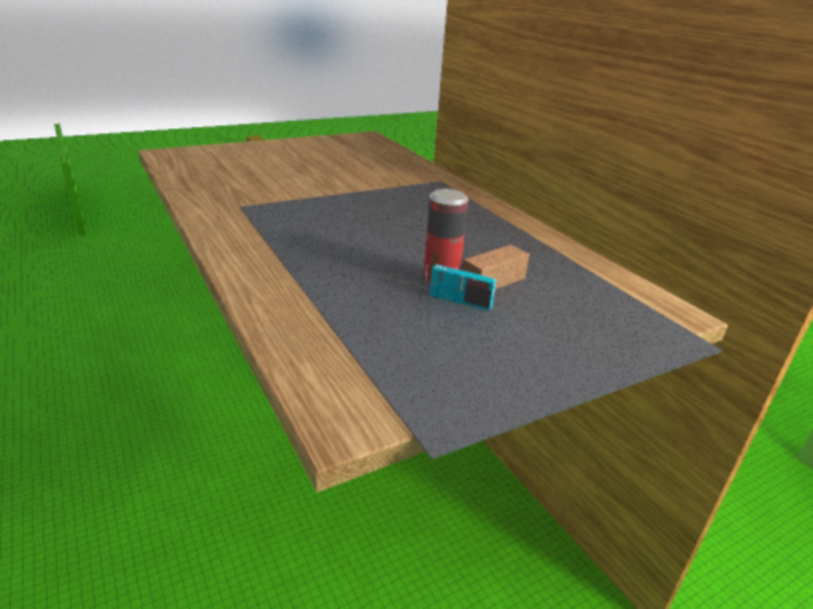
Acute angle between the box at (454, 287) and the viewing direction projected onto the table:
69°
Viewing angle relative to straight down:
59°
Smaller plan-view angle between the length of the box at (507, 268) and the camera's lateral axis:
38°
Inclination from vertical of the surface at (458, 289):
0°
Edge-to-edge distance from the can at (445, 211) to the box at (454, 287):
1.1 cm
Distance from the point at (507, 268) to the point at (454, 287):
9.7 cm
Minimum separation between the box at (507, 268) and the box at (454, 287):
2.1 cm
